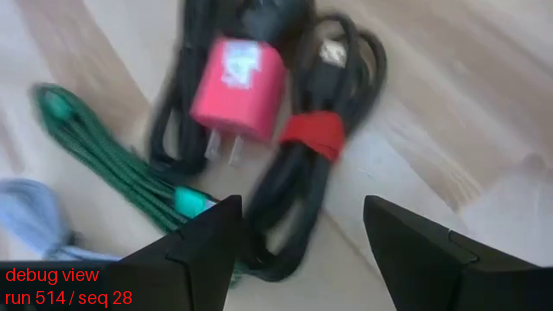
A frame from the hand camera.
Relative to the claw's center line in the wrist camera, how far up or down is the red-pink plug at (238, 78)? 1.8 in up
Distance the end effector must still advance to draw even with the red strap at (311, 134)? 0.7 in
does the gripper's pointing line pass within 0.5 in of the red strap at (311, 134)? no
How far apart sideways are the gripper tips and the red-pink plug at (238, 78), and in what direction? 1.1 in left
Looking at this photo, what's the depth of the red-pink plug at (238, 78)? 4.8 in
